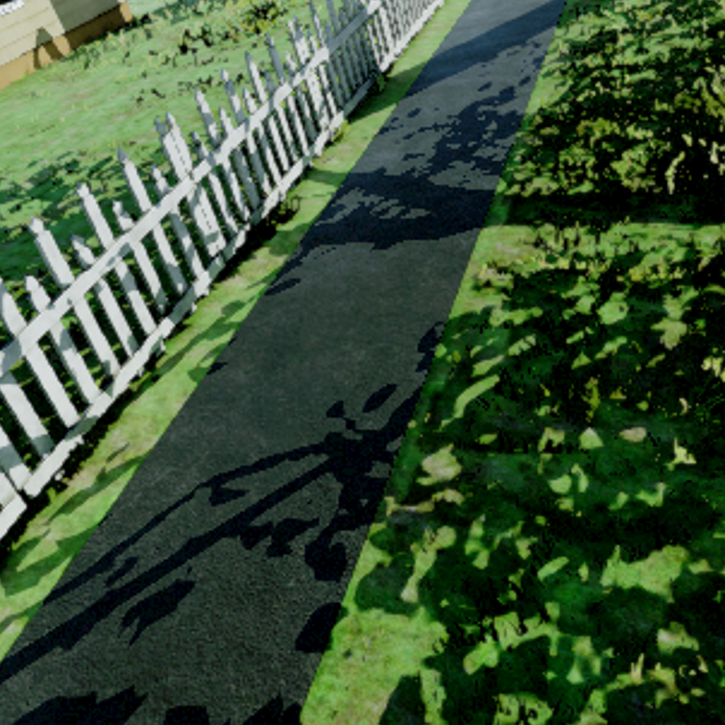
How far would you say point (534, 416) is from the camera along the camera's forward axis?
3380 mm

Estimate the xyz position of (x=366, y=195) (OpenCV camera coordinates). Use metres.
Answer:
(0.02, -1.23, 5.45)

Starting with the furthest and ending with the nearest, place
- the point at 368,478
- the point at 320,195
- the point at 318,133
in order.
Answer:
the point at 318,133 → the point at 320,195 → the point at 368,478

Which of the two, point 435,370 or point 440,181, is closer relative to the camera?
point 435,370

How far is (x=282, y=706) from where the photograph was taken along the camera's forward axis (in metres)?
2.66

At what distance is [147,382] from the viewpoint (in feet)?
14.0

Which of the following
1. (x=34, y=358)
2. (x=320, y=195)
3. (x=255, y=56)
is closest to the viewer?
(x=34, y=358)

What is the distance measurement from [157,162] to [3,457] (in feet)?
13.8

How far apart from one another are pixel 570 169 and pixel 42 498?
3.70 meters

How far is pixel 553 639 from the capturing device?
263 centimetres

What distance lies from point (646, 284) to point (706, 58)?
307cm

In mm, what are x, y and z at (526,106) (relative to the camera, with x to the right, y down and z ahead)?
(1330, -2081, 5995)

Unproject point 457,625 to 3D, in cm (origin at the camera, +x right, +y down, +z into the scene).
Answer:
(30, 82, 266)

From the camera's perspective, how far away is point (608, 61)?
637 centimetres

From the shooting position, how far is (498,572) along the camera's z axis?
2.86 m

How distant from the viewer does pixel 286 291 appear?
15.3 ft

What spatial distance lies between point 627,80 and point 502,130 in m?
1.10

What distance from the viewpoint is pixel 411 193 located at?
17.4 feet

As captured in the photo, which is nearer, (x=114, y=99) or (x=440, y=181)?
(x=440, y=181)

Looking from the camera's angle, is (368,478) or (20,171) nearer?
(368,478)

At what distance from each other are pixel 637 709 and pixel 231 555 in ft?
5.01

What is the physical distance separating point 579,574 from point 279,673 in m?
1.06

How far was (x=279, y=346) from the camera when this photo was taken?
4.23 m
